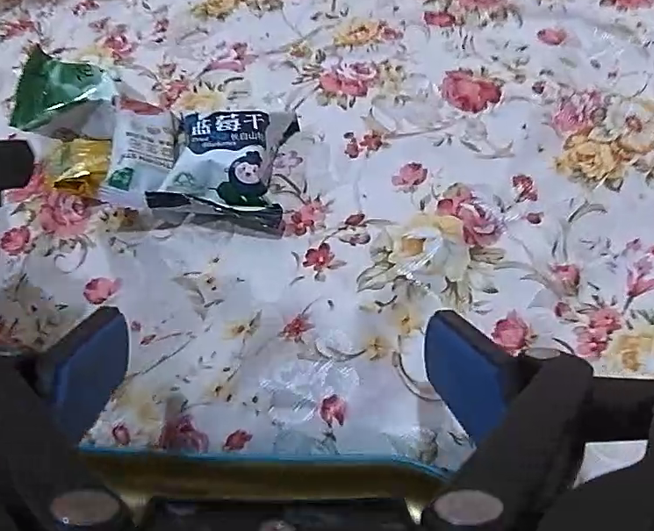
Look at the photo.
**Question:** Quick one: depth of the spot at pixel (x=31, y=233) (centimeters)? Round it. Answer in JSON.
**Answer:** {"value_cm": 27}

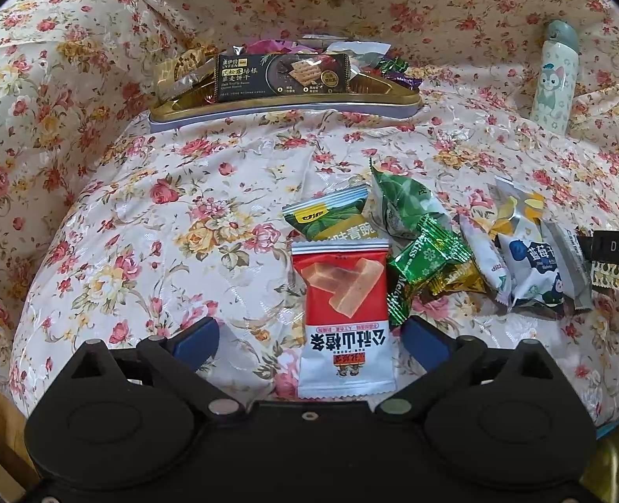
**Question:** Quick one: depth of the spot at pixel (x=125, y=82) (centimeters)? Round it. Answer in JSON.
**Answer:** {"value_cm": 27}

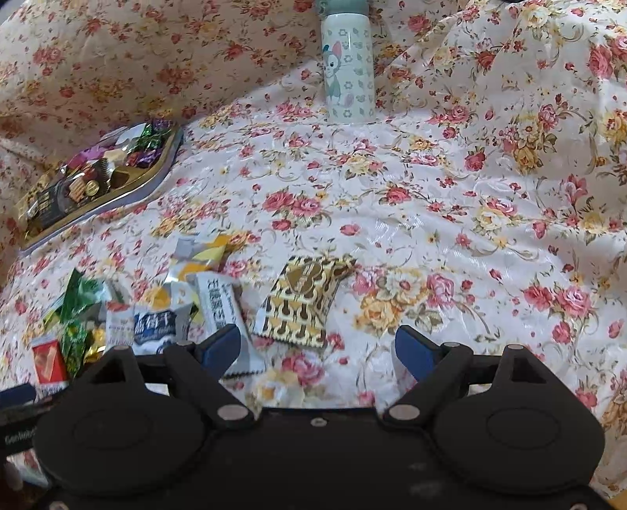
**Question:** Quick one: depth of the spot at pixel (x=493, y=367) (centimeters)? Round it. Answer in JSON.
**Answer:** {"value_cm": 8}

